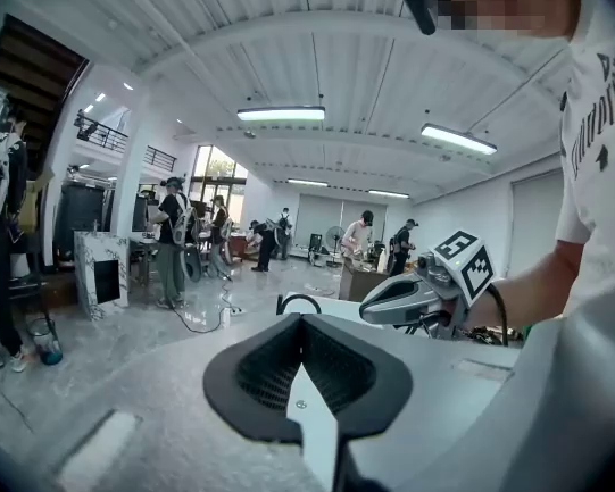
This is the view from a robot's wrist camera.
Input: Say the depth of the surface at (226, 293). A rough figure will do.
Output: About 252 cm.
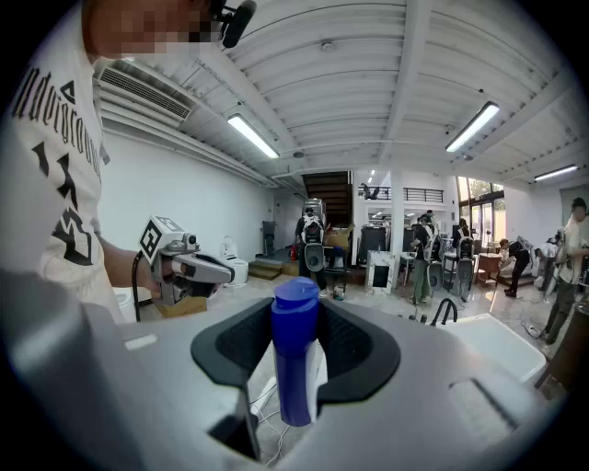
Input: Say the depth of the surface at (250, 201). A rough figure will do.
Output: About 381 cm.
